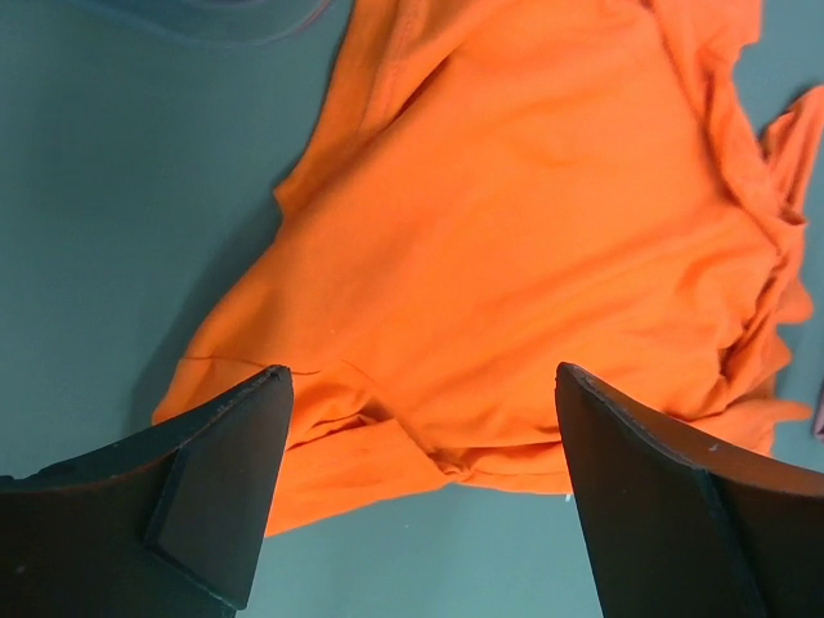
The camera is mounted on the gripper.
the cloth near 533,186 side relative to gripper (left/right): right
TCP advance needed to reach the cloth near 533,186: 16.2 centimetres
